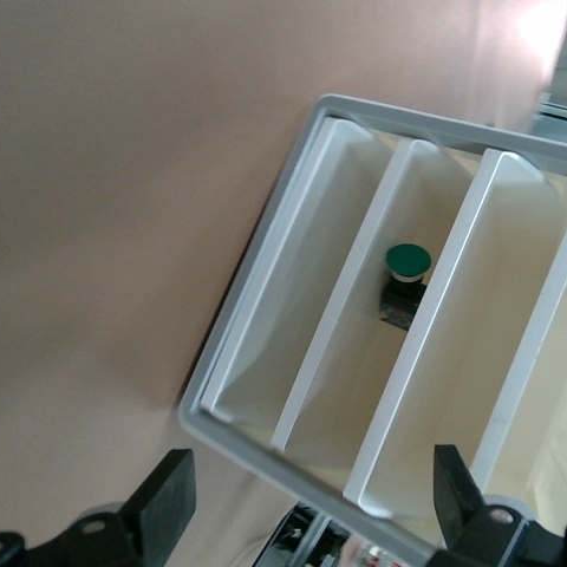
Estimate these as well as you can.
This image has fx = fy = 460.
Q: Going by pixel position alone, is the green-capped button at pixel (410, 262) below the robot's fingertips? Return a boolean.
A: False
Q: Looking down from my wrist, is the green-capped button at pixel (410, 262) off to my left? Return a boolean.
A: False
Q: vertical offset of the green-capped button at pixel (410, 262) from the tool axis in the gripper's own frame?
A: 6.4 cm up
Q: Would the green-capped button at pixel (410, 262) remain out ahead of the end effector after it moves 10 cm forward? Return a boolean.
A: True
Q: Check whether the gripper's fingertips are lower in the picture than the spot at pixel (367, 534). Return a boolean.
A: False
